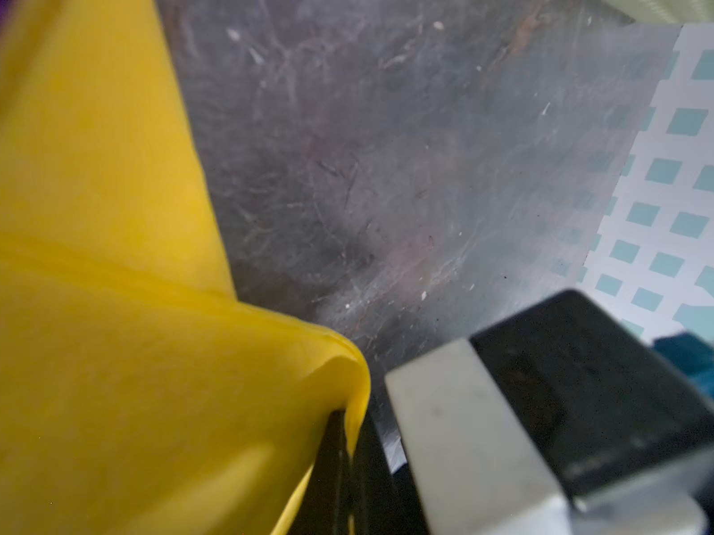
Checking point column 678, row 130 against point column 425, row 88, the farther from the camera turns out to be point column 678, row 130.
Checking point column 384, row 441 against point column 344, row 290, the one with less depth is point column 344, row 290.
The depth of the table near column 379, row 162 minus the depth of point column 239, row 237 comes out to 2 cm.
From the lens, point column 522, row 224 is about 20 cm away.
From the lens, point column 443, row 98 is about 9 cm away.
